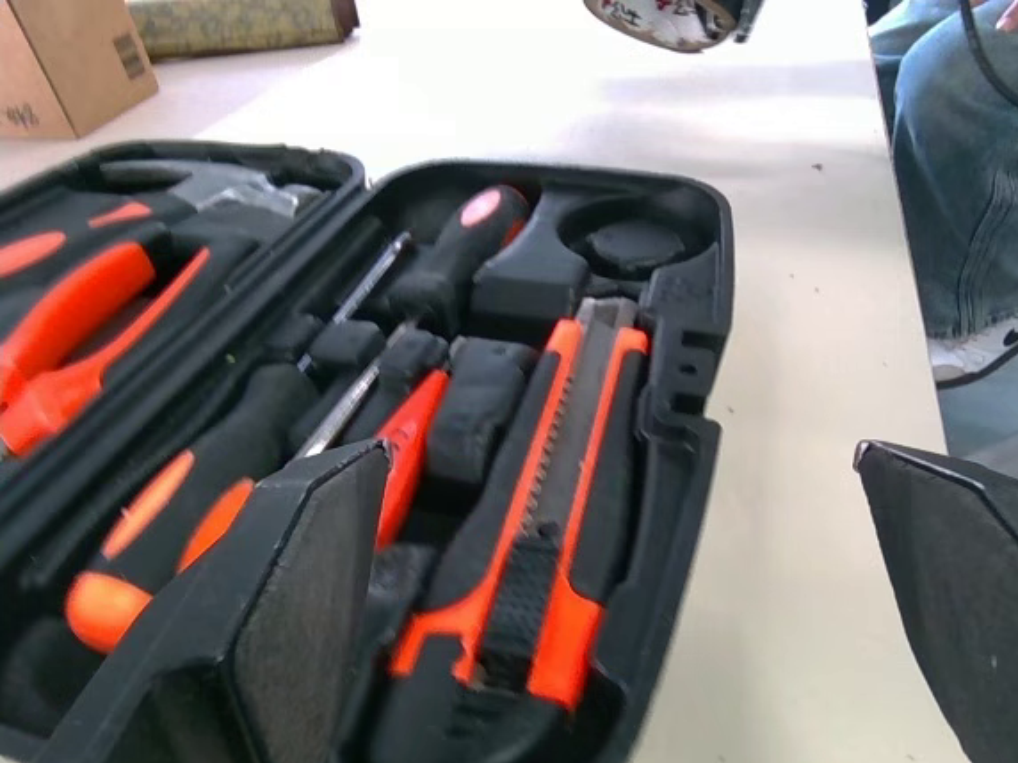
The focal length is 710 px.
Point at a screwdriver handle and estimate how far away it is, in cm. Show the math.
Pixel: (171, 523)
Edge pixels: (71, 627), (307, 380)
Apparent size = √((307 - 71)² + (627 - 380)²) = 342 px
Real size ≈ 8.3 cm
Distance = focal length × real size / apparent size = 710 × 8.3 / 342 = 17.2 cm
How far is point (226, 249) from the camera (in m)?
0.24
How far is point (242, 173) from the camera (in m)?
0.30
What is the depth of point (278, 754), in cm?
6.5
